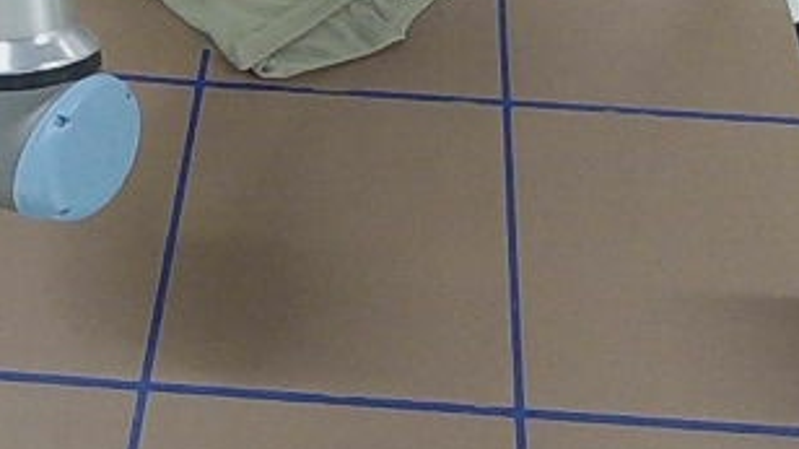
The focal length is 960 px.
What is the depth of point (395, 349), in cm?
104.6
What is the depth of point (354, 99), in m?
1.238
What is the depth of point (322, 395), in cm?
101.6
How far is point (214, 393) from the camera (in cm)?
101.7
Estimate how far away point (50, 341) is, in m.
1.051
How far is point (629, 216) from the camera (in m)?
1.145
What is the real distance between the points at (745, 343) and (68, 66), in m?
0.791
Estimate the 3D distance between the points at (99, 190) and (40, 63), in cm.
11.4
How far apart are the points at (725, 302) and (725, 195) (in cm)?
14.2
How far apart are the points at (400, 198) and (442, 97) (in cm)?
16.3
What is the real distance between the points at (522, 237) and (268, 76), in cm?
38.5
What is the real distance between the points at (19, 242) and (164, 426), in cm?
28.6
